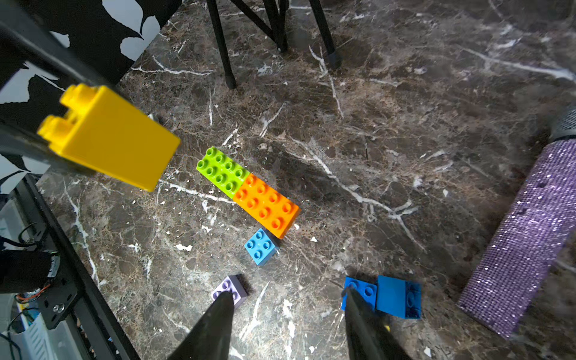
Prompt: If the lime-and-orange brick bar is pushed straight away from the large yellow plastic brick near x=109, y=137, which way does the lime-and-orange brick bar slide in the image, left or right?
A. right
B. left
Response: A

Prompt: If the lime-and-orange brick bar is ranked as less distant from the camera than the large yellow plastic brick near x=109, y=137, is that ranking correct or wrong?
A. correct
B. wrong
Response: B

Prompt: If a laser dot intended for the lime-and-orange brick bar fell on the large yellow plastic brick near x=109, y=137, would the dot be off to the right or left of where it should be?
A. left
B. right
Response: A

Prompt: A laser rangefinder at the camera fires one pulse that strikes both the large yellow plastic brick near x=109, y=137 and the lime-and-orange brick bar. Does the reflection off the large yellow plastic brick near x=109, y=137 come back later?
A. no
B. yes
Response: A

